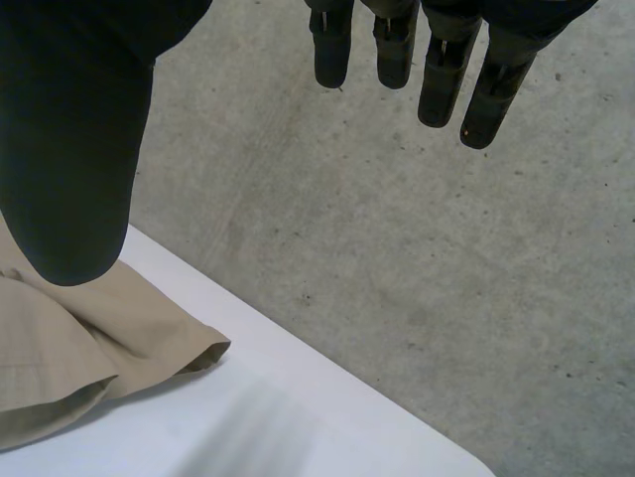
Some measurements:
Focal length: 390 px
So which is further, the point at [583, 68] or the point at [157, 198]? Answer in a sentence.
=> The farther one is the point at [157, 198].
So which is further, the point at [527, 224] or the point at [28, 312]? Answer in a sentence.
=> The farther one is the point at [527, 224].
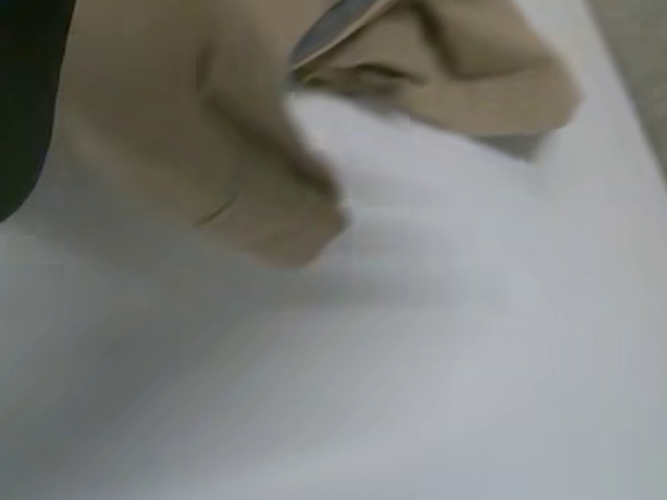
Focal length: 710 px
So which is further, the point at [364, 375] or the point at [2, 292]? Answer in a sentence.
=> The farther one is the point at [364, 375].
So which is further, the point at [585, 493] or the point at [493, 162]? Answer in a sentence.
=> The farther one is the point at [493, 162].
